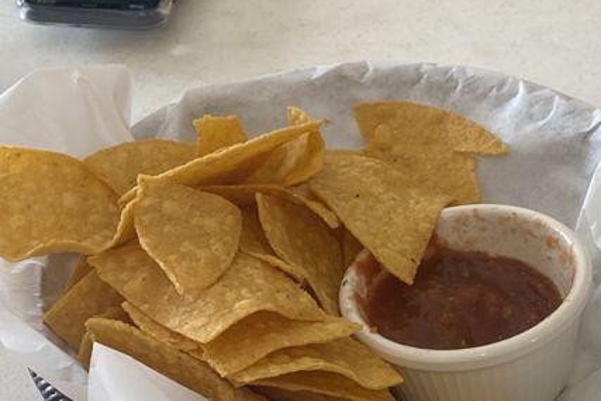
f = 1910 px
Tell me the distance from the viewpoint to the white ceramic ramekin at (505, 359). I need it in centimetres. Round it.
54 centimetres
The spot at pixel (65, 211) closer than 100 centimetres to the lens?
yes
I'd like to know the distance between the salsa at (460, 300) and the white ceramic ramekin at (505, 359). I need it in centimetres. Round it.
3 centimetres
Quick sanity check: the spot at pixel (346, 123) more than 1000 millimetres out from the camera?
no
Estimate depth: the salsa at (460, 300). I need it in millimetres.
566 millimetres
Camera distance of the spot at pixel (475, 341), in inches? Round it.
22 inches
